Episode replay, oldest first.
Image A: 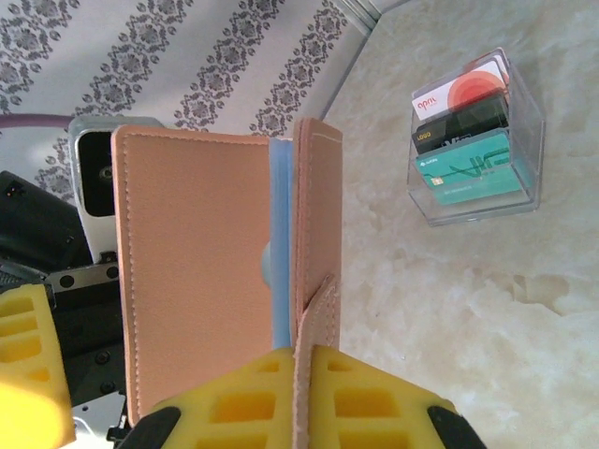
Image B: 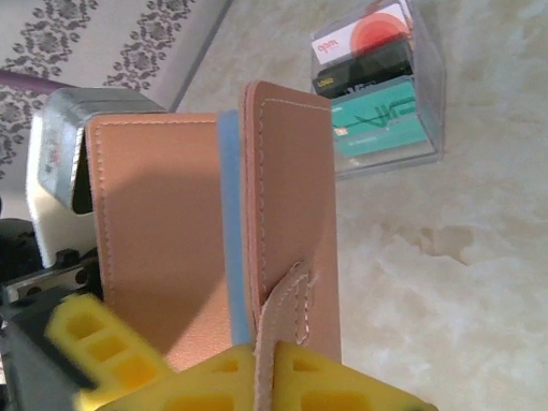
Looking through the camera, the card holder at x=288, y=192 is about 4.2 inches away.
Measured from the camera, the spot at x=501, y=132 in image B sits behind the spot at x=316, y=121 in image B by 7.7 inches.
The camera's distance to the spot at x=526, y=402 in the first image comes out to 9.6 inches.
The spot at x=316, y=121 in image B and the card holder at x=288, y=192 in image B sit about 1.1 inches from each other.
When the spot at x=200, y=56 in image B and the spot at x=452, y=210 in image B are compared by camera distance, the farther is the spot at x=200, y=56 in image B.
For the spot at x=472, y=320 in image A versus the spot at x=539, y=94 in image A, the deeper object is the spot at x=539, y=94 in image A.
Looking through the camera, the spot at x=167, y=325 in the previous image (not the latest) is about 5.7 inches away.
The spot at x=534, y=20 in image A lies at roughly 15.6 inches from the camera.
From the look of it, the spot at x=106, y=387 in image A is 6.8 inches from the camera.
